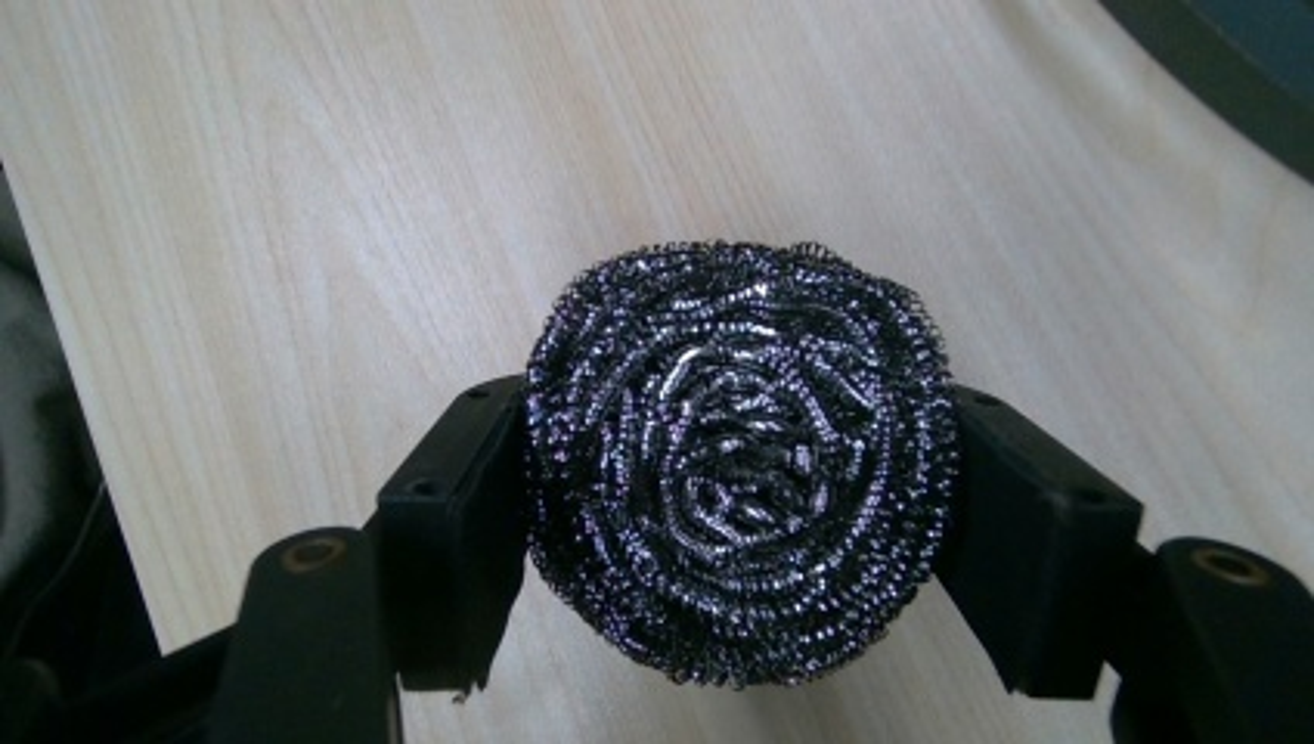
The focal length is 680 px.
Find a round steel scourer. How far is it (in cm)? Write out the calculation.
Position in the image: (742, 404)
Opposite edges: (742, 246), (742, 683)
Apparent size = 683 - 246 = 437 px
Physical size ~ 4.7 cm
Depth = focal length * physical size / apparent size = 680 * 4.7 / 437 = 7.3 cm
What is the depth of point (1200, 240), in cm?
13.1
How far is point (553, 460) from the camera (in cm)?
7.4
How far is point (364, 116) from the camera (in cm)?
15.3
